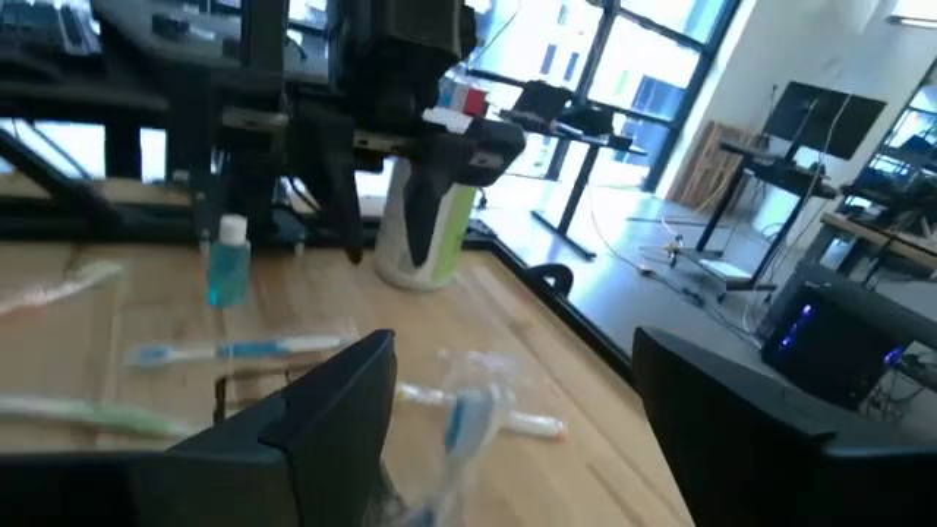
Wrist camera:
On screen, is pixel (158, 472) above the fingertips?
no
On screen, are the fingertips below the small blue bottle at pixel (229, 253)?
yes
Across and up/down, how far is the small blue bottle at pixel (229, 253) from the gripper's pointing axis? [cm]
left by 25.0 cm, down by 9.6 cm
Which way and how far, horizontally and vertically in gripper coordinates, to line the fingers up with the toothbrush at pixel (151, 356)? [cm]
left by 28.2 cm, down by 15.4 cm
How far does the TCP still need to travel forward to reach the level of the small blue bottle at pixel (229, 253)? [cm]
about 33.2 cm
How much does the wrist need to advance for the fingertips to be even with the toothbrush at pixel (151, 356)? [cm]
about 24.1 cm
